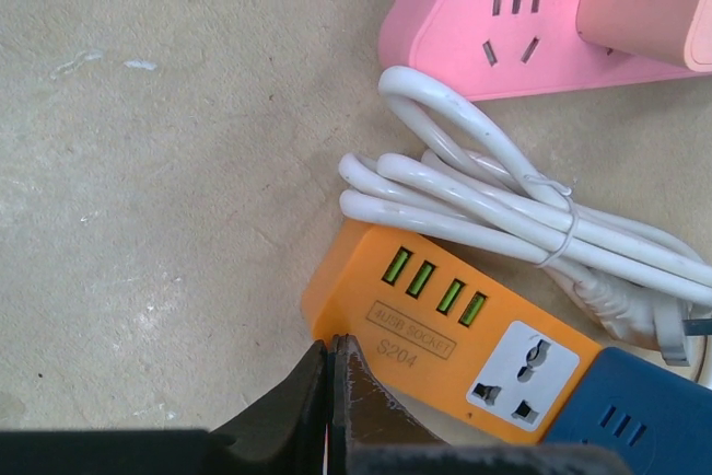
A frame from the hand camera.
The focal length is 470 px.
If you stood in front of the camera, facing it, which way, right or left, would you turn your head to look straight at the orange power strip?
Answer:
Left.
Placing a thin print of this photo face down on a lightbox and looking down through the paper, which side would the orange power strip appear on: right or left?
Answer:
Left.
